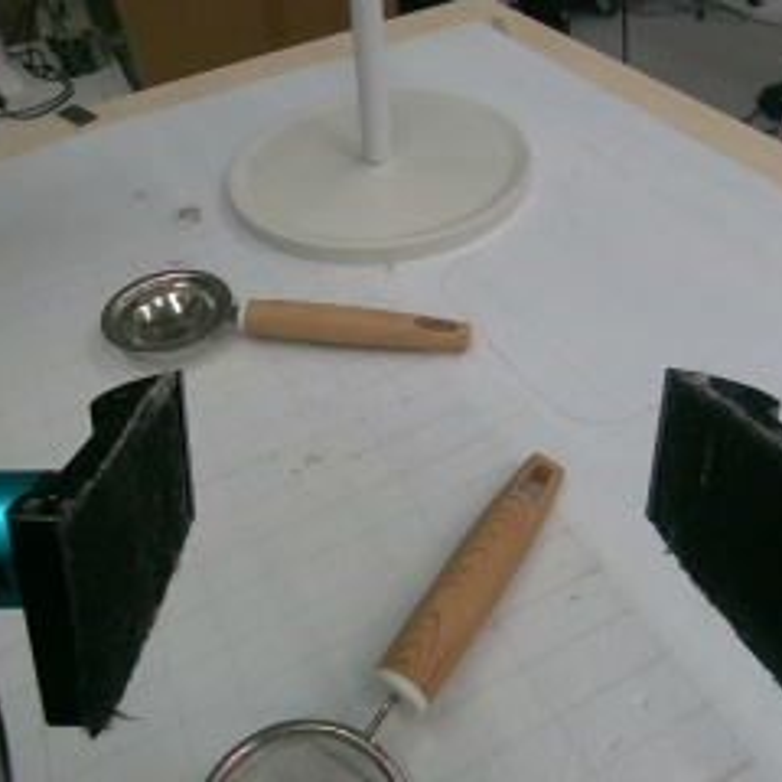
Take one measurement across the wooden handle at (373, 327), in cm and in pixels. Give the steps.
Physical size ≈ 12.0 cm
Opposite edges: (239, 316), (466, 335)
Size in the image = sqrt((466 - 239)^2 + (335 - 316)^2) = 228 px
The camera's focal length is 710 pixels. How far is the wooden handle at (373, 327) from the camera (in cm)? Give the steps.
Distance = focal length * physical size / size in the image = 710 * 12.0 / 228 = 37.4 cm
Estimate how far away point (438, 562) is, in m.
0.287
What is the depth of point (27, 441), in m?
0.358
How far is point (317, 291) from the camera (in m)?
0.415
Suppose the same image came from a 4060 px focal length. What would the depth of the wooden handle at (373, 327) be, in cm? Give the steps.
Distance = focal length * physical size / size in the image = 4060 * 12.0 / 228 = 213.7 cm
